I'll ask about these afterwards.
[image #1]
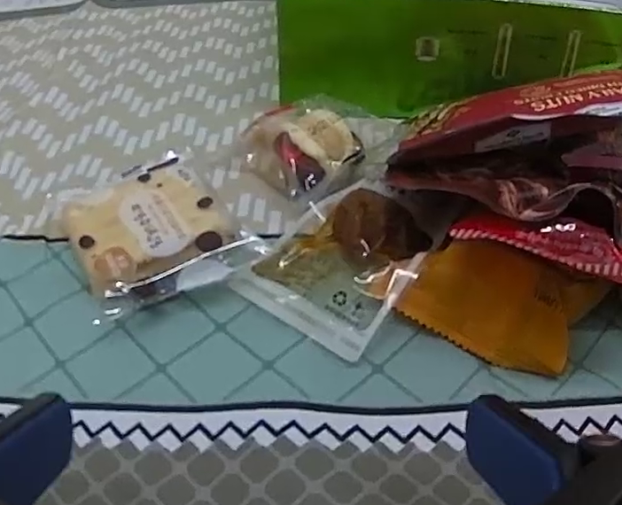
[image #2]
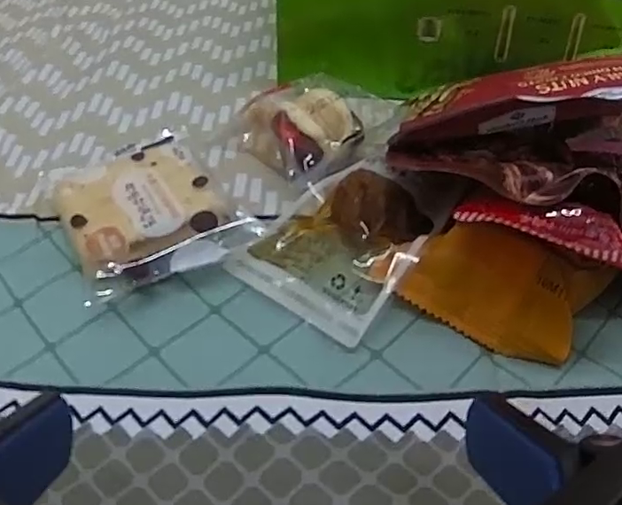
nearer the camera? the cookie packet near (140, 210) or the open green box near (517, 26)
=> the cookie packet
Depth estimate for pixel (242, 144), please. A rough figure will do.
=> 29 cm
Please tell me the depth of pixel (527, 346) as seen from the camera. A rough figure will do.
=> 21 cm
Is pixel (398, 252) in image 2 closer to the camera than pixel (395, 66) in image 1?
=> yes
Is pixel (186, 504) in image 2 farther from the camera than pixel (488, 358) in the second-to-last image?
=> no
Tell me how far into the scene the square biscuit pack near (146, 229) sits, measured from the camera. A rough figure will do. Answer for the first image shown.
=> 25 cm
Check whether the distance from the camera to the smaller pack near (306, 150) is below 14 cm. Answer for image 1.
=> no
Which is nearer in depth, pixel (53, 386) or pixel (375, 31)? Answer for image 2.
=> pixel (53, 386)
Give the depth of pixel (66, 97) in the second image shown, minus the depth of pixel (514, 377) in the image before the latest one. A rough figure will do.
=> 12 cm
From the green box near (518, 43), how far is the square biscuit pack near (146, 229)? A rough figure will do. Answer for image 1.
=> 20 cm
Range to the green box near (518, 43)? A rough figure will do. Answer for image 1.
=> 31 cm
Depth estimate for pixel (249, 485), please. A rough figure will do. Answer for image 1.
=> 18 cm
